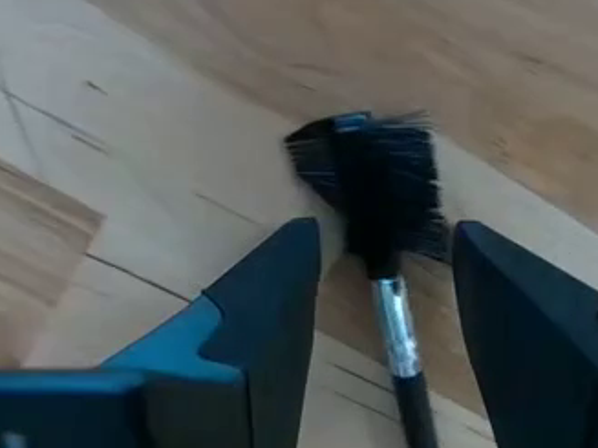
Operator: What's the straight-line gap from fingertip to the handle @ (410, 386), in metres? Digits only.
Robot: 0.027
Operator: Wrist camera view: which way, up or down, to aim the gripper at the brush @ (361, 154)?
Robot: up
Operator: How far to the left or right of where the gripper is pointing is the brush @ (361, 154), in metres? Digits only. Count right as positive.
Robot: -0.006
Operator: Depth reading at the brush @ (361, 154), in metres? Digits only.
Robot: 0.101
